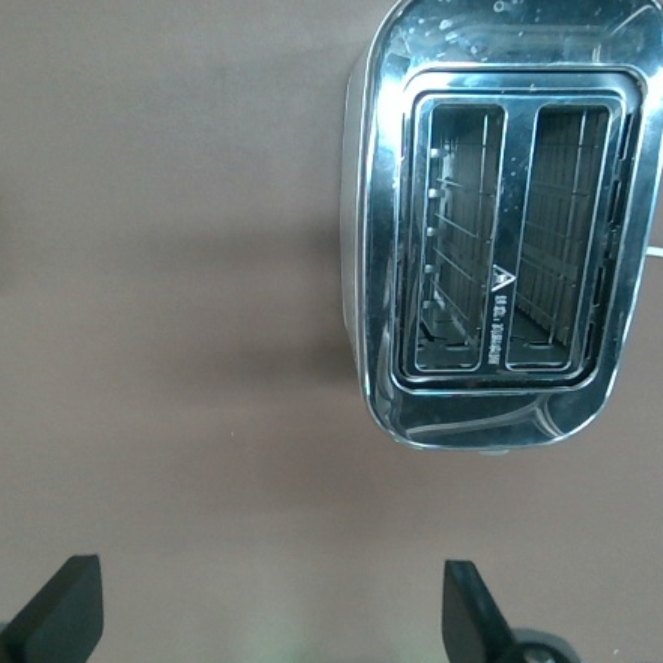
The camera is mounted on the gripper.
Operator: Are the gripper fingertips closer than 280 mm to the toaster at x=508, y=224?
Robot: Yes
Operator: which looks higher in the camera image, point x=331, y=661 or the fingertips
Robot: The fingertips
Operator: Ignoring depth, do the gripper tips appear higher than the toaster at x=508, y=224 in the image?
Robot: No
